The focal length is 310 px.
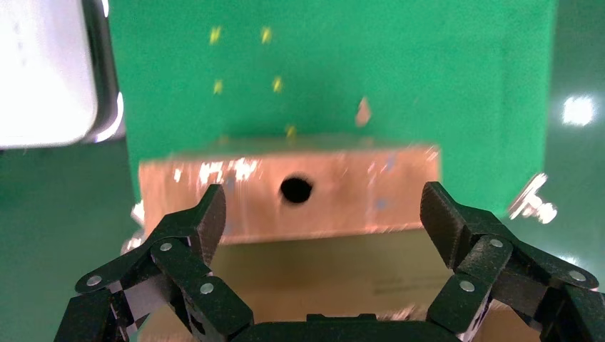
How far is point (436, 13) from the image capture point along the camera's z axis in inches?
14.32

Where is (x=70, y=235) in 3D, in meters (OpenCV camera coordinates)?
(-0.312, 0.082, 0.411)

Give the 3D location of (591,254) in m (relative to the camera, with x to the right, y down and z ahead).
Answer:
(0.394, 0.109, 0.424)

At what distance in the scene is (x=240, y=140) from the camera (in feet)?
1.27

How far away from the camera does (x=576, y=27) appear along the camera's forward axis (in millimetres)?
369

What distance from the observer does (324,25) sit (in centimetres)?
36.5

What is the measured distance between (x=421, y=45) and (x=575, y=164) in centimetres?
25.7

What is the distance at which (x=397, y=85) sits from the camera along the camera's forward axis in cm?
37.8

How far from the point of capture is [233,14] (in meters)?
0.36

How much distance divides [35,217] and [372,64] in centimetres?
47.8

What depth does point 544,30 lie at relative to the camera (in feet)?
1.21

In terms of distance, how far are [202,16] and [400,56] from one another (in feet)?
0.78

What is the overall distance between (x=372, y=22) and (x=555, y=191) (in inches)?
12.79

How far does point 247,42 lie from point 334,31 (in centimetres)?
10.4

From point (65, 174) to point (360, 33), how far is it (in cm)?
41.0

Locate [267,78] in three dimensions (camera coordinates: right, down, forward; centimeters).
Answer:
(-4.4, -11.6, 37.5)

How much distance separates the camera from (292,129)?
38.6 cm

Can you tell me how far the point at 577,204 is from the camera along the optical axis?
41.1 centimetres
